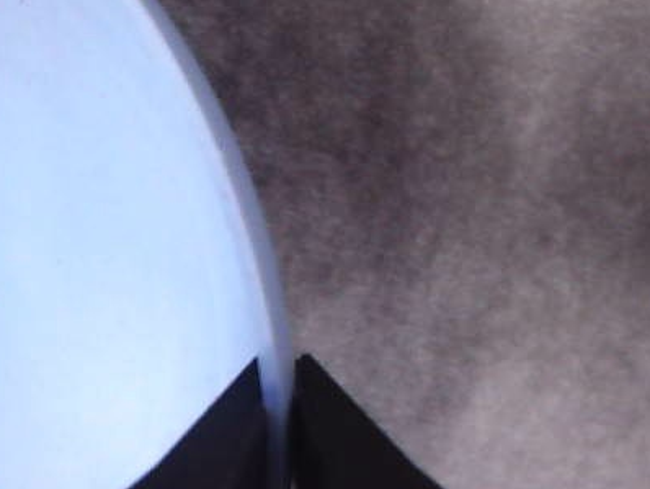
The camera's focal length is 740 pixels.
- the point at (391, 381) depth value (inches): 6.7
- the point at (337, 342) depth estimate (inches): 6.8
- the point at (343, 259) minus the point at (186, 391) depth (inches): 1.1
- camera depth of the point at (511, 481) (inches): 6.4
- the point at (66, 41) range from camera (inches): 5.3
